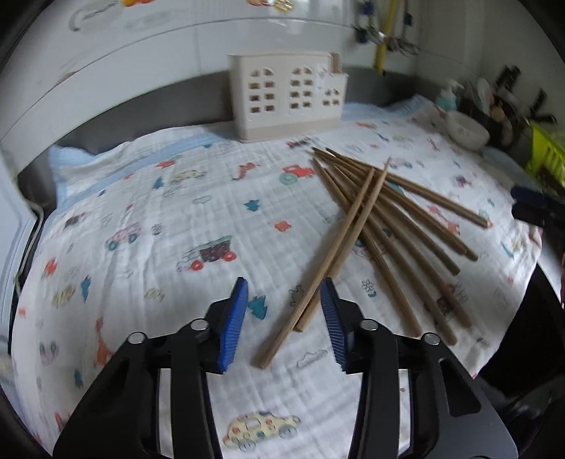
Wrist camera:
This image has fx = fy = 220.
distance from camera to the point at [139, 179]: 27cm.
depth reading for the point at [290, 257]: 18cm.
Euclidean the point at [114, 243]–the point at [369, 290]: 26cm.
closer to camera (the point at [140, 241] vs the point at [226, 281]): The point at [226, 281].
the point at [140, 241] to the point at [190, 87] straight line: 28cm.
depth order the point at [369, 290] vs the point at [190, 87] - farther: The point at [190, 87].
